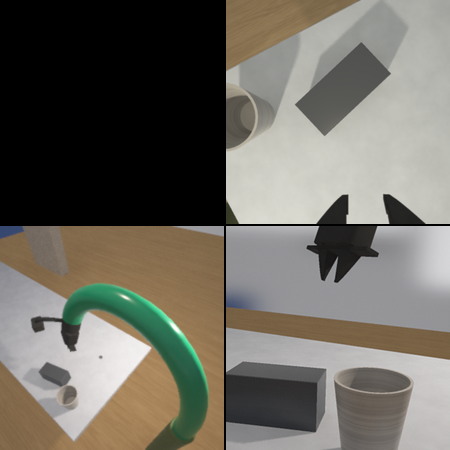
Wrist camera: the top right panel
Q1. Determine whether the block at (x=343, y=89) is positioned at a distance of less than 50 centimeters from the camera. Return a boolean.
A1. True

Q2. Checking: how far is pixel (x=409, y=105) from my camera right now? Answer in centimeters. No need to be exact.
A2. I'd estimate 32 centimeters.

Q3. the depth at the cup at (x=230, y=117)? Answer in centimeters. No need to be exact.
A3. That's 30 centimeters.

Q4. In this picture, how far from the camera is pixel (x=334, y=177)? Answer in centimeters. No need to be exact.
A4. About 32 centimeters from the camera.

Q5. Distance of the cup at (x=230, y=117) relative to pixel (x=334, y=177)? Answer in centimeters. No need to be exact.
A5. About 18 centimeters, straight-line.

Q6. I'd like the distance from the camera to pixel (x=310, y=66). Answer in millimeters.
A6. Somewhere near 323 millimeters.

